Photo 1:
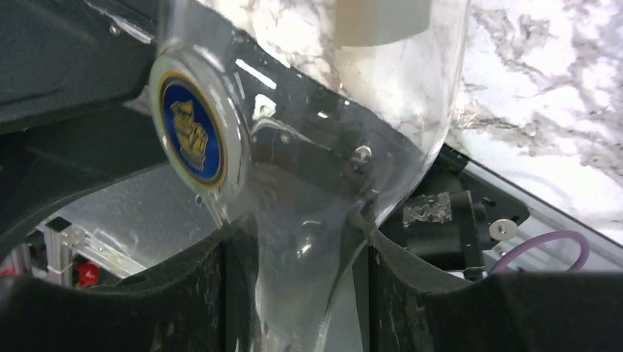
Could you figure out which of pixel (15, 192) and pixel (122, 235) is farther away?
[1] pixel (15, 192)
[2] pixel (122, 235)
2
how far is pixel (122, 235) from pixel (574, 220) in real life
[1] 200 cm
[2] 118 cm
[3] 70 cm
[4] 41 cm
3
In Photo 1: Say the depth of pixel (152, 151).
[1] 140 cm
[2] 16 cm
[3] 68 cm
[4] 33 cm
2
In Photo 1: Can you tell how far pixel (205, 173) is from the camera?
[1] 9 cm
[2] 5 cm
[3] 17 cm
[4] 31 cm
1
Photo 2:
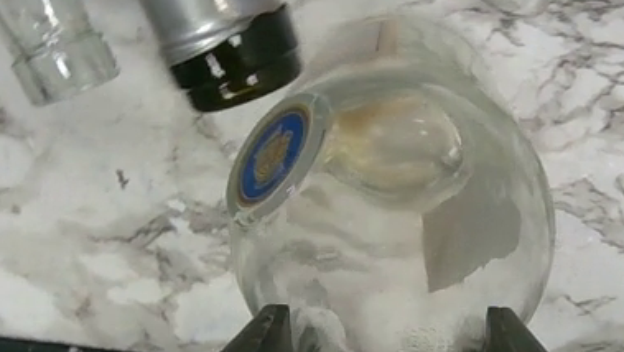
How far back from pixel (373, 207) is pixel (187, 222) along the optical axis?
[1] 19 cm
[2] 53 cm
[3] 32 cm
1
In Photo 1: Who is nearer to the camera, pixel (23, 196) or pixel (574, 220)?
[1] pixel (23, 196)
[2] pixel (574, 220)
1
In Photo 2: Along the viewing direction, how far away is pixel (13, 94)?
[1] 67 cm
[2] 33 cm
2
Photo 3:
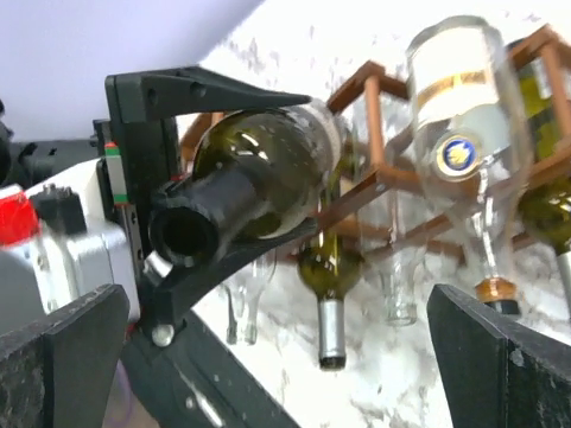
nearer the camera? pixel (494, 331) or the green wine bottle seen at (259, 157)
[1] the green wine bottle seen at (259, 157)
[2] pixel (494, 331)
2
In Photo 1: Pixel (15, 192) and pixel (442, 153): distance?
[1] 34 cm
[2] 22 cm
1
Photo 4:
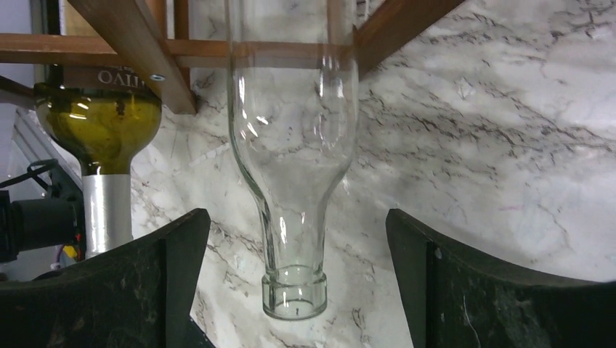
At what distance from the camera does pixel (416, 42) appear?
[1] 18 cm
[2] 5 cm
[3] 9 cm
1
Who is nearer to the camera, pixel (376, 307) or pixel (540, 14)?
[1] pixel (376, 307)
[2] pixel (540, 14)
2
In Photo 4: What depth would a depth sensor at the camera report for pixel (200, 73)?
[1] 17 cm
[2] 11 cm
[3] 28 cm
3
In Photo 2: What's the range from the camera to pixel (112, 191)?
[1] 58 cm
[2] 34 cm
2
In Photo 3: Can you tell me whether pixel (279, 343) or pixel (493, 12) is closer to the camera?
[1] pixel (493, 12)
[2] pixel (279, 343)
2
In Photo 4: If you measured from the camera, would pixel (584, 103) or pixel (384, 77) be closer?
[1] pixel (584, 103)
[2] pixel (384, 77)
1
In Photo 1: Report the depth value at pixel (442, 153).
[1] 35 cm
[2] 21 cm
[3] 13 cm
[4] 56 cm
1
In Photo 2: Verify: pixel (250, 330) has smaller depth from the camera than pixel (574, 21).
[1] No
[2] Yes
2
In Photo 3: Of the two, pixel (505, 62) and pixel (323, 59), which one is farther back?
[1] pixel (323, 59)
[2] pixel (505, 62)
1
